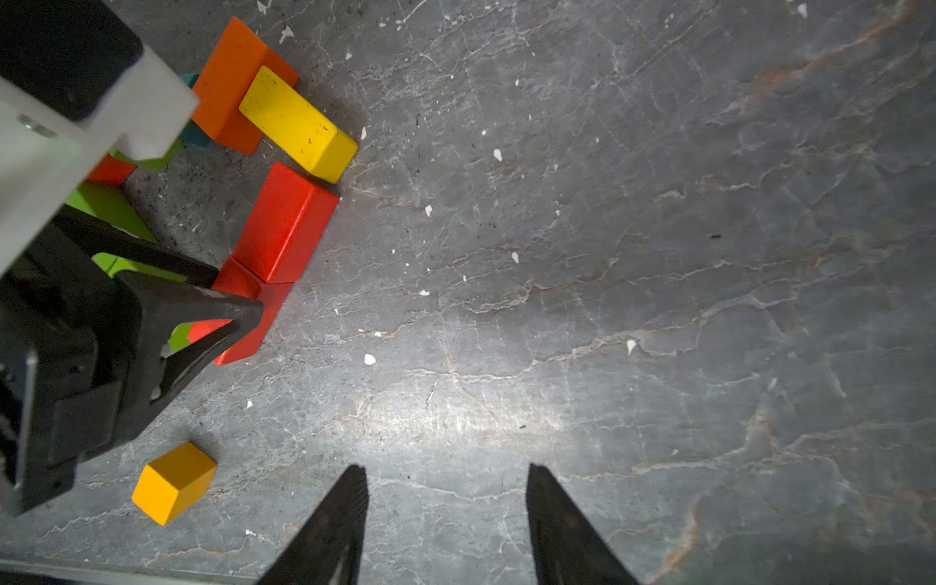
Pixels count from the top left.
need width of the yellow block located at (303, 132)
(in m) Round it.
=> 0.03
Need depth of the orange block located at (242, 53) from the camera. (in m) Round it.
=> 0.18
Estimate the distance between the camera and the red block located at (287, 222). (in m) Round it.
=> 0.19
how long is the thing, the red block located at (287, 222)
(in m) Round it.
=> 0.06
